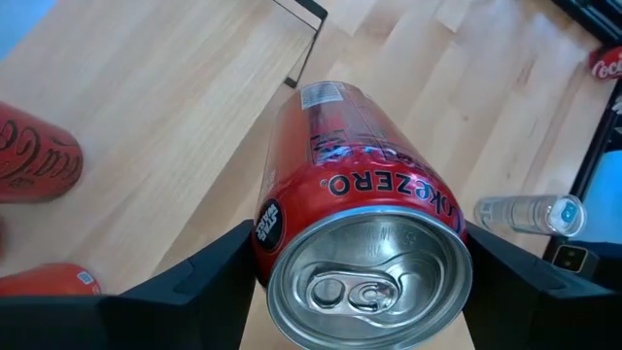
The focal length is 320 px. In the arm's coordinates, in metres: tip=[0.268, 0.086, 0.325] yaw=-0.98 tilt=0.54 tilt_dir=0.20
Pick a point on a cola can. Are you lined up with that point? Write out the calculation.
Cola can: pixel (365, 270)
Where the gripper would land: (342, 233)
Error right in the image: about -0.003 m
Error up in the image: about -0.009 m
Image right, in the arm's axes = (cos(yaw), sin(yaw)) = (cos(-0.98), sin(-0.98)) = (0.557, -0.830)
Image up, in the arm's axes = (-sin(yaw), cos(yaw)) = (0.830, 0.557)
Move = error right * image right + error up * image up = -0.003 * (0.557, -0.830) + (-0.009) * (0.830, 0.557) = (-0.009, -0.003) m
New position = tip + move = (0.268, 0.086) + (-0.009, -0.003) = (0.259, 0.083) m
Length of the move = sqrt((-0.009)^2 + (-0.003)^2) = 0.009 m
Lined up (within 0.02 m)? 0.009 < 0.02, so yes
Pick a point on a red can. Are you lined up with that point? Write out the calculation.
Red can: pixel (40, 149)
Where the gripper would land: (342, 233)
Error right in the image: about -0.163 m
Error up in the image: about 0.051 m
Image right, in the arm's axes = (cos(yaw), sin(yaw)) = (cos(-0.98), sin(-0.98)) = (0.557, -0.830)
Image up, in the arm's axes = (-sin(yaw), cos(yaw)) = (0.830, 0.557)
Move = error right * image right + error up * image up = -0.163 * (0.557, -0.830) + 0.051 * (0.830, 0.557) = (-0.048, 0.164) m
New position = tip + move = (0.268, 0.086) + (-0.048, 0.164) = (0.220, 0.250) m
Length of the move = sqrt((-0.048)^2 + 0.164^2) = 0.171 m
Lined up (within 0.02 m)? 0.171 >= 0.02, so no
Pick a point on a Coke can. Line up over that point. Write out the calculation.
Coke can: pixel (56, 278)
Where the gripper would land: (342, 233)
Error right in the image: about -0.160 m
Error up in the image: about -0.034 m
Image right, in the arm's axes = (cos(yaw), sin(yaw)) = (cos(-0.98), sin(-0.98)) = (0.557, -0.830)
Image up, in the arm's axes = (-sin(yaw), cos(yaw)) = (0.830, 0.557)
Move = error right * image right + error up * image up = -0.160 * (0.557, -0.830) + (-0.034) * (0.830, 0.557) = (-0.117, 0.114) m
New position = tip + move = (0.268, 0.086) + (-0.117, 0.114) = (0.151, 0.200) m
Length of the move = sqrt((-0.117)^2 + 0.114^2) = 0.163 m
Lined up before the move (within 0.02 m)? 0.163 >= 0.02, so no
